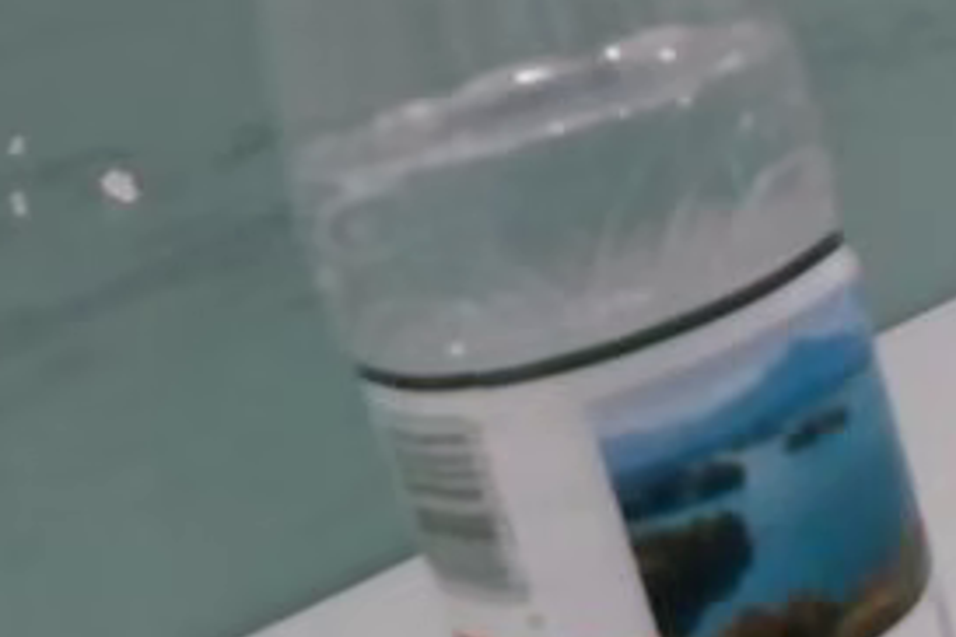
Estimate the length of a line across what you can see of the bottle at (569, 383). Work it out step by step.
Physical span ≈ 5.8 cm
Endpoints: (384, 433), (861, 306)
Span in pixels = √((861 − 384)² + (433 − 306)²) = 494 px
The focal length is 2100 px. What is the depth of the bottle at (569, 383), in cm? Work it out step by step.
Distance = focal length × physical span ÷ span in pixels = 2100 × 5.8 ÷ 494 = 24.7 cm
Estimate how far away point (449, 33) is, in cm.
23.6
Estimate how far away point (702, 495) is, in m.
0.24
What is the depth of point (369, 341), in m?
0.25
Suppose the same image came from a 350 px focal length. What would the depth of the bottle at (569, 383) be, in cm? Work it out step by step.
Distance = focal length × physical span ÷ span in pixels = 350 × 5.8 ÷ 494 = 4.1 cm
